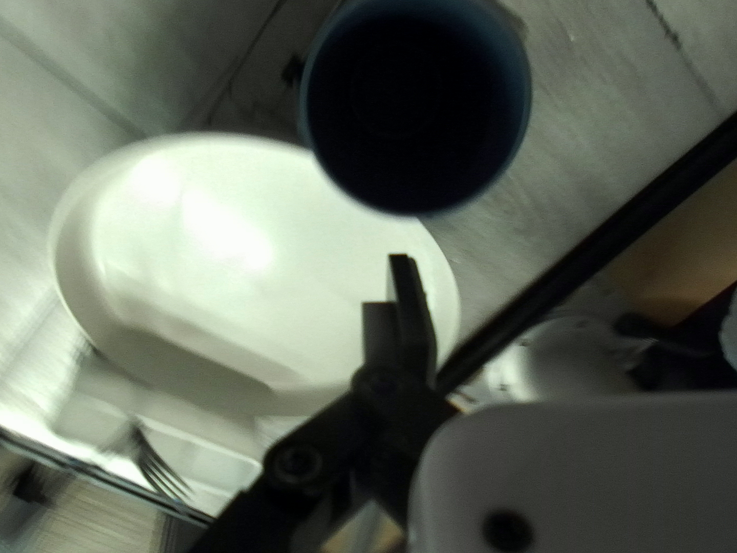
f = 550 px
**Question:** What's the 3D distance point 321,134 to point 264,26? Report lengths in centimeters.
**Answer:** That's roughly 16.9 centimeters.

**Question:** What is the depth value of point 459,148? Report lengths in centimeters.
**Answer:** Point 459,148 sits about 28.1 centimeters away.

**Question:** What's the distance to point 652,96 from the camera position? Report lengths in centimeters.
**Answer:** I'd say 42.3 centimeters.

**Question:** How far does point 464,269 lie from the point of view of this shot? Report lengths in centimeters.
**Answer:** 48.0 centimeters from the camera.

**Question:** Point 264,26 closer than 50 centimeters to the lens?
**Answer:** yes

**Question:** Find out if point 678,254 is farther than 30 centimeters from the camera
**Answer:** yes

